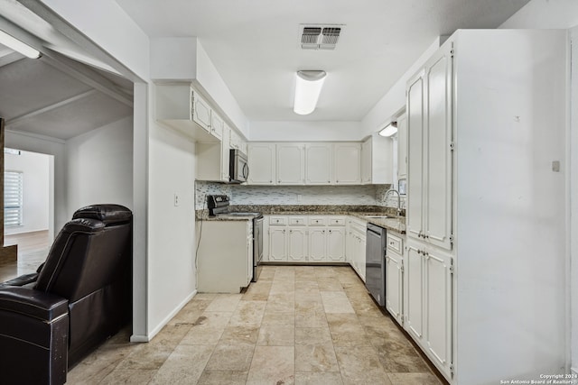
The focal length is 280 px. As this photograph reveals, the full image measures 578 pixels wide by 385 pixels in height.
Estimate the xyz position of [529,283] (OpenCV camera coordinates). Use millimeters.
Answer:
(1408, 533, 1633)

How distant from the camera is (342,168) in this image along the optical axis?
5145 millimetres

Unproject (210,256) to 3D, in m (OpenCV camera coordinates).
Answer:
(-0.99, 0.82, 3.55)

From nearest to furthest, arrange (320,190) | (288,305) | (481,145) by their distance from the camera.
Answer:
(481,145)
(288,305)
(320,190)

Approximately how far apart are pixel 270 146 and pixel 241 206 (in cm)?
128

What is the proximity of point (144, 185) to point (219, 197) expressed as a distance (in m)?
2.02

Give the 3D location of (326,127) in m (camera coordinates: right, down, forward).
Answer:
(0.69, -1.19, 5.12)

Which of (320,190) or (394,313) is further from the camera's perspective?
(320,190)

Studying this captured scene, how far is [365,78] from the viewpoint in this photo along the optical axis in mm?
3211

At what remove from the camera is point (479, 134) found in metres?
1.67

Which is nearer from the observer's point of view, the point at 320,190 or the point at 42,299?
the point at 42,299

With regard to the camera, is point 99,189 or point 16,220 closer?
point 99,189

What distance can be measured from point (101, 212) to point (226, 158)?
76.8 inches

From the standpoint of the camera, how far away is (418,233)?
213 centimetres

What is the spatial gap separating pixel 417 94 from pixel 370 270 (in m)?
2.02

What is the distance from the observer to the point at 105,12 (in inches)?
71.7

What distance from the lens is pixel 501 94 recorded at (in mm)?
1671

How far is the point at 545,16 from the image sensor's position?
5.83ft

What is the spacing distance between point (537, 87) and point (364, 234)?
2.44 metres

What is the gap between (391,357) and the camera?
6.95 feet

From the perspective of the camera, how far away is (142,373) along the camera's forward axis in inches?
75.1

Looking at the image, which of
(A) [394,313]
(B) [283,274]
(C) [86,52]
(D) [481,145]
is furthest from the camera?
(B) [283,274]

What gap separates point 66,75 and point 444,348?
4.55 m
